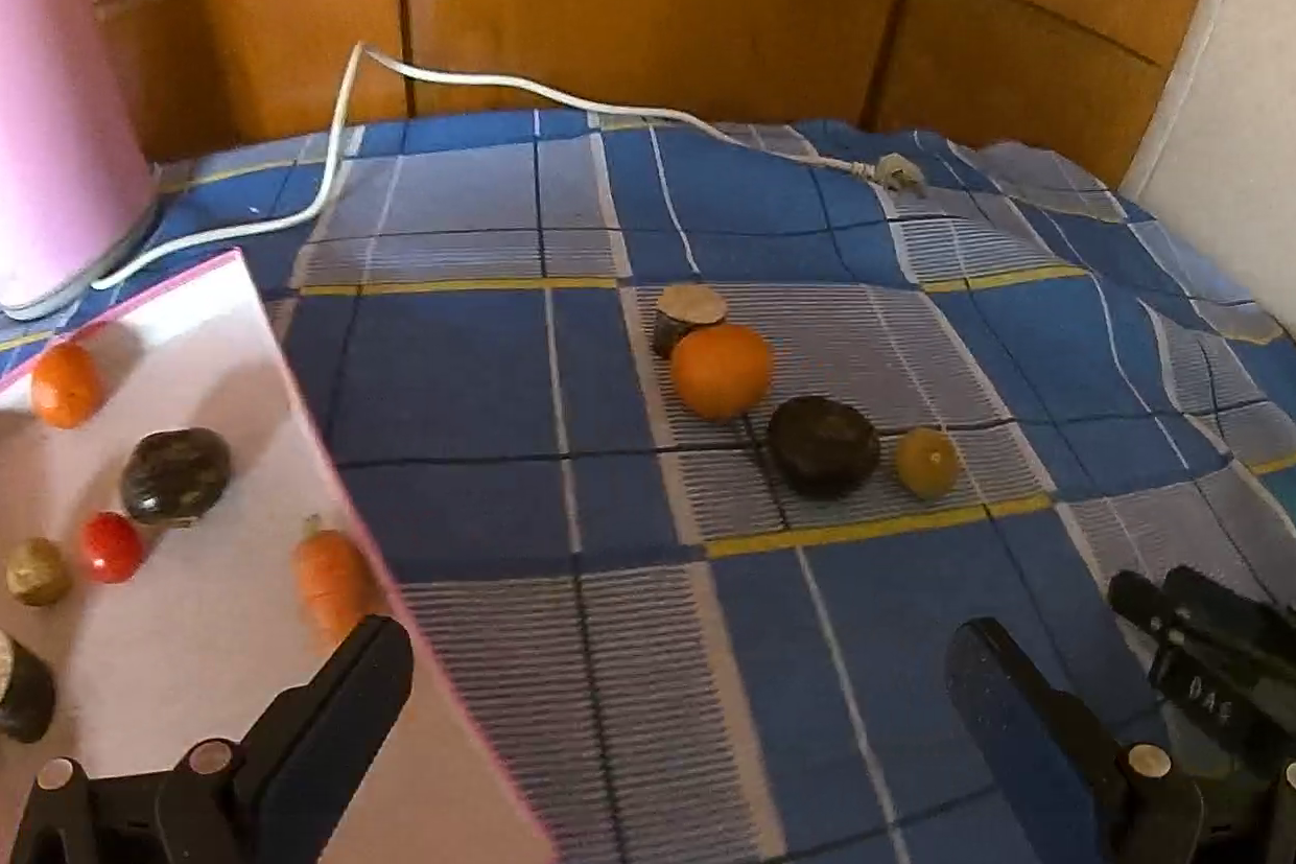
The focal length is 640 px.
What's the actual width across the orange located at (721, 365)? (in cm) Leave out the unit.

4.0

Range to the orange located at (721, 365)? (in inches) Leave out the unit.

9.7

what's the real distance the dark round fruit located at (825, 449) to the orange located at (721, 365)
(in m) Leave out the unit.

0.051

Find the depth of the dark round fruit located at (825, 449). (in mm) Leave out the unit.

237

